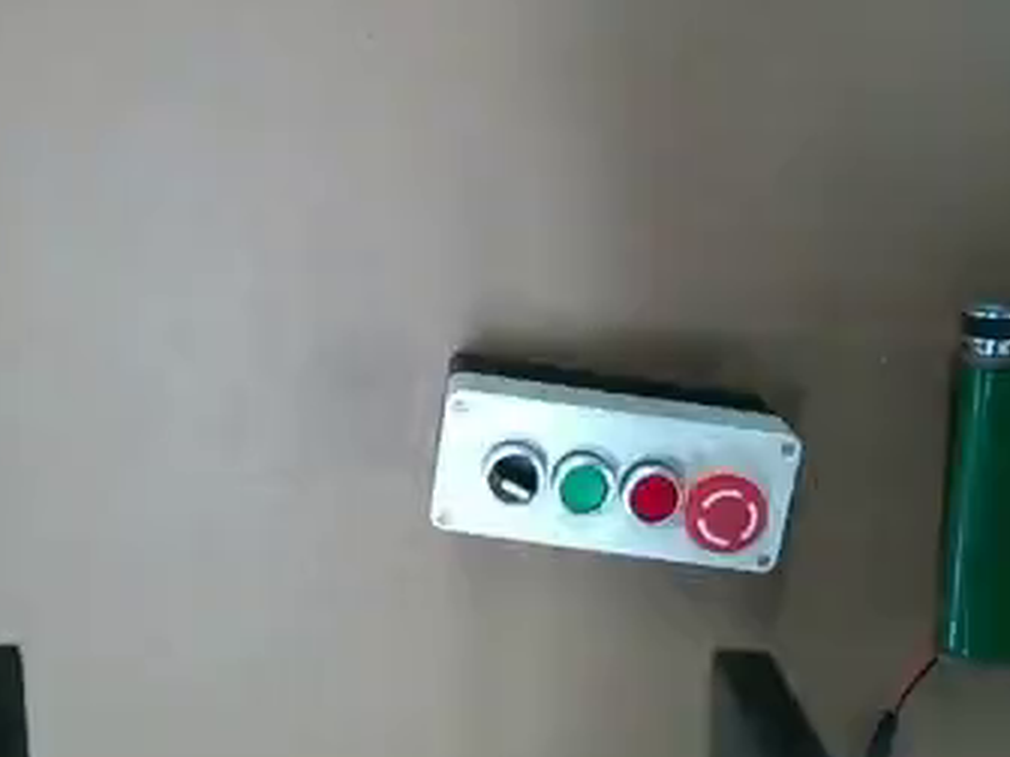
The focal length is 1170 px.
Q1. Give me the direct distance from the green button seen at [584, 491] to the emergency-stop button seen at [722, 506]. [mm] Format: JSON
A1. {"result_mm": 64}

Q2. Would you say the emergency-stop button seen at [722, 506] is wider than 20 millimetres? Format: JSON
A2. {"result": true}

